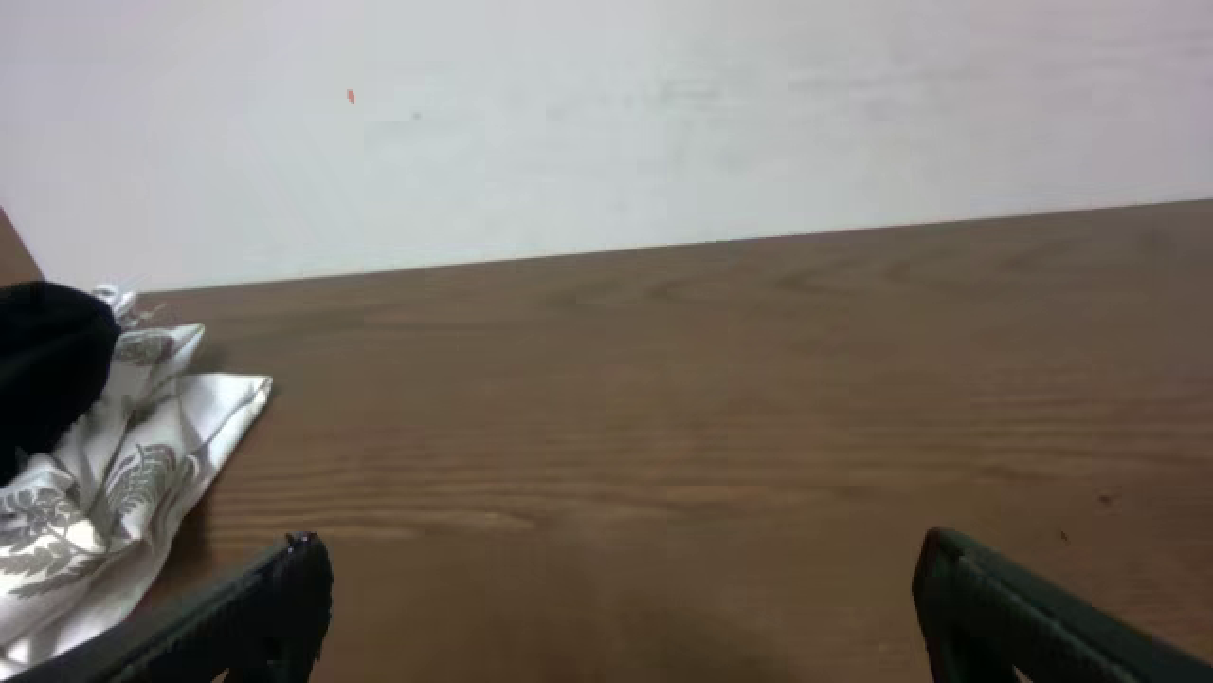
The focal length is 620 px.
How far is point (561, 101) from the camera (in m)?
0.537
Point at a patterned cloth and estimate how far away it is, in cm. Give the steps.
Pixel: (99, 499)
Endpoints: (40, 455), (166, 553)
Apparent size = √((166 - 40)² + (553 - 455)²) = 160 px
True size ≈ 8.0 cm
Depth = focal length · true size / apparent size = 620 · 8.0 / 160 = 31.0 cm
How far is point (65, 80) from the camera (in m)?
0.525
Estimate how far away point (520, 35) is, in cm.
51.0
